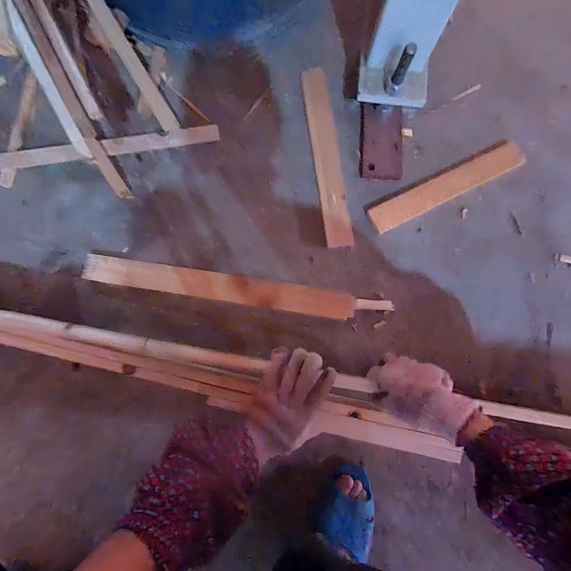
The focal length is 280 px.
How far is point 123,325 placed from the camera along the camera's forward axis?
50.2 centimetres

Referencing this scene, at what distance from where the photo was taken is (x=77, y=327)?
1.418 feet

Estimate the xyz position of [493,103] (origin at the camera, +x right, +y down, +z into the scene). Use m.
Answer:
(0.411, -0.361, 0.551)

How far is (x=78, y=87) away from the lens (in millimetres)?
406

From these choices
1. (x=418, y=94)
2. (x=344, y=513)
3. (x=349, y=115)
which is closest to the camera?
(x=344, y=513)

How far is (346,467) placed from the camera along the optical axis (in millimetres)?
461

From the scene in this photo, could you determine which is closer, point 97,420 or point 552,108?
point 97,420

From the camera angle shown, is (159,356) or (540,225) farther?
(540,225)

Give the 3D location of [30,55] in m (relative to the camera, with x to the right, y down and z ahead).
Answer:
(-0.386, -0.349, 0.424)

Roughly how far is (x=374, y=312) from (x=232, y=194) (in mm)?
350

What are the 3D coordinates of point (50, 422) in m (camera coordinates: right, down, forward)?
(-0.419, 0.245, 0.498)

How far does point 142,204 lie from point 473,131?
0.654 m

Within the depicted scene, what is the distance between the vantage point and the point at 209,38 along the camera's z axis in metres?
0.568

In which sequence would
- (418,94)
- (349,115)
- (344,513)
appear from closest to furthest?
(344,513), (418,94), (349,115)

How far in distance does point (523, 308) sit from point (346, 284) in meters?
0.324

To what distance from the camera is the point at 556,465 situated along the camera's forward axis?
10.63 inches

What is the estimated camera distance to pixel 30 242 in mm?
536

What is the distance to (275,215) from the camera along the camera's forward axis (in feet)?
1.759

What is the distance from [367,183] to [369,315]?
0.812ft

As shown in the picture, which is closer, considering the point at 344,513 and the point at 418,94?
the point at 344,513

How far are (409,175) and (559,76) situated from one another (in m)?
0.377

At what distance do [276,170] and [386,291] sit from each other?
311mm

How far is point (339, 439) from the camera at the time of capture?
475mm
